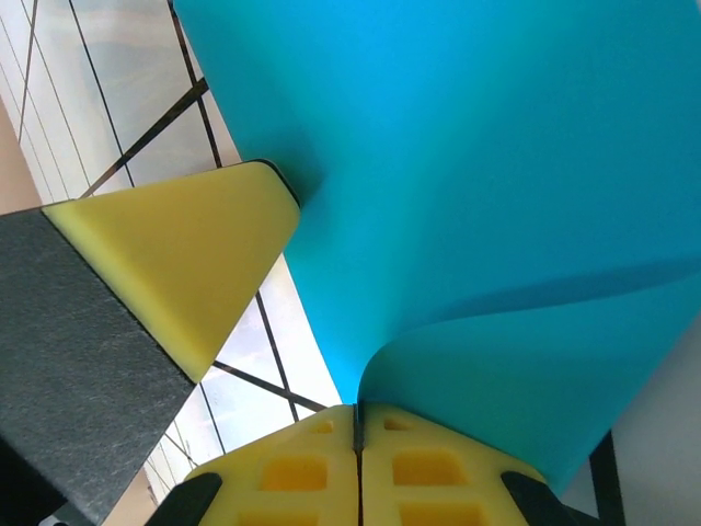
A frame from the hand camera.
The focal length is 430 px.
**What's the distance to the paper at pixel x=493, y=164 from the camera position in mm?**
64 mm

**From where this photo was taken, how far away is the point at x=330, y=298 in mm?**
108 mm

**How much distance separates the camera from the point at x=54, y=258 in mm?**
65 mm

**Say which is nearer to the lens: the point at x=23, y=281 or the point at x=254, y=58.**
The point at x=23, y=281

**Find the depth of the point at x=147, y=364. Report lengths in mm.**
71 mm

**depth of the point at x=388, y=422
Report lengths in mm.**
81 mm

